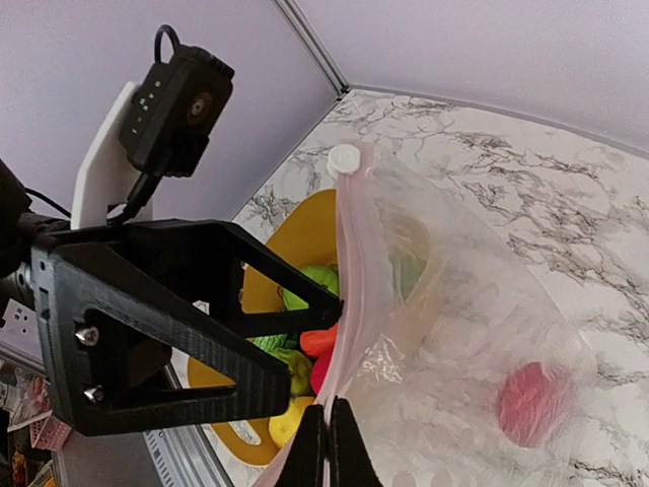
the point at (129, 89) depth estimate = 0.118 m.
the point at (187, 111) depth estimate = 0.127 m.
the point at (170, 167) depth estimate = 0.139 m.
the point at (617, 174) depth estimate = 0.341 m.
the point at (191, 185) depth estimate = 0.720 m.
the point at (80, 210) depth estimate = 0.122 m.
